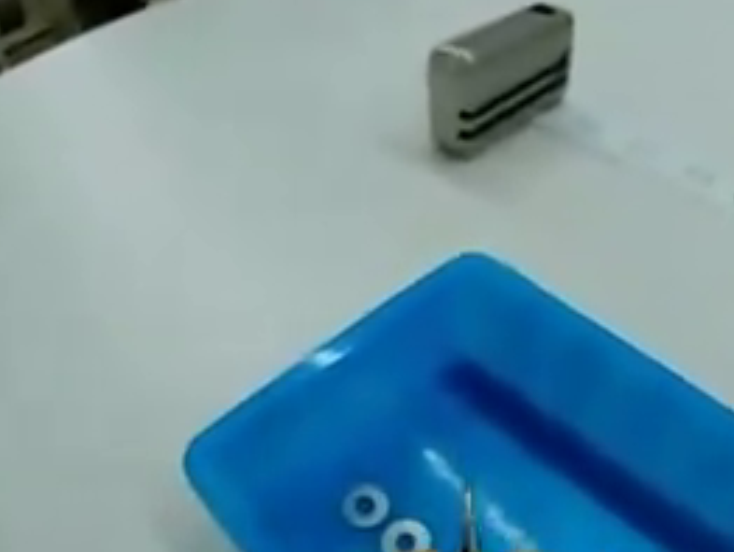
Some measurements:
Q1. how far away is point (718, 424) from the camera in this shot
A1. Estimated at 14.3 centimeters.

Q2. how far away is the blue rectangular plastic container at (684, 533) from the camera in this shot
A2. Estimated at 16.1 centimeters.

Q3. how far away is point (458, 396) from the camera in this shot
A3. Estimated at 21.5 centimeters.

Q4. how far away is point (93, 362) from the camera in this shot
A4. Estimated at 24.6 centimeters.

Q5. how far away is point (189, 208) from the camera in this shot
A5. Estimated at 32.3 centimeters.

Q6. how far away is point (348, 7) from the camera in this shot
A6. Estimated at 56.4 centimeters.

